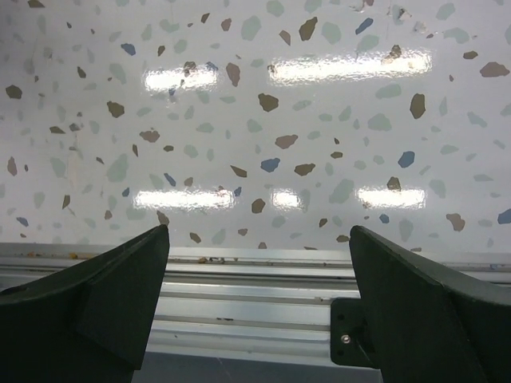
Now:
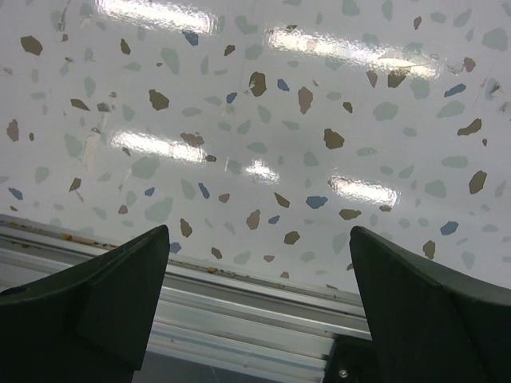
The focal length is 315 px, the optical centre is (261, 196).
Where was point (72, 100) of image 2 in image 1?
[50, 128]
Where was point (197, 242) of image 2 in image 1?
[176, 231]
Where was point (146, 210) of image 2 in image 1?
[126, 210]
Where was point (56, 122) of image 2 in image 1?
[42, 150]
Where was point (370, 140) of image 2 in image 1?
[301, 93]
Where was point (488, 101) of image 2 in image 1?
[399, 26]
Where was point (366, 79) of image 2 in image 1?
[281, 39]
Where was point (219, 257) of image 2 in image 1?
[199, 241]
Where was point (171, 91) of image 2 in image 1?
[123, 98]
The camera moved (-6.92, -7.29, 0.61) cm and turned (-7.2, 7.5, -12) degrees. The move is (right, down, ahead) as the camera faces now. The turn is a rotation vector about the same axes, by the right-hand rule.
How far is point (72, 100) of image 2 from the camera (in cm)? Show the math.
Match in image 1: (50, 128)
Lens distortion: small
Corrected for the turn = (50, 128) rotated by (7.2, -7.5, 12) degrees = (-1, 21)
Disparity in y = 21 - 100 = -79 px
Pixels from centre = 21 - 196 = -175 px
Depth = (focal length * move down - pixels from centre * move ahead) / disparity = (315 * (-7.29) - (-175) * 0.61) / (-79) = (-2296.35 - (-106.75)) / (-79) = -2189.6 / (-79) = 27.7 cm
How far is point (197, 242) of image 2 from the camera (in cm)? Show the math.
Match in image 1: (176, 231)
Lens distortion: small
Corrected for the turn = (176, 231) rotated by (7.2, -7.5, 12) degrees = (129, 169)
Disparity in y = 169 - 242 = -73 px
Pixels from centre = 169 - 196 = -27 px
Depth = (focal length * move down - pixels from centre * move ahead) / disparity = (315 * (-7.29) - (-27) * 0.61) / (-73) = (-2296.35 - (-16.47)) / (-73) = -2279.88 / (-73) = 31.2 cm
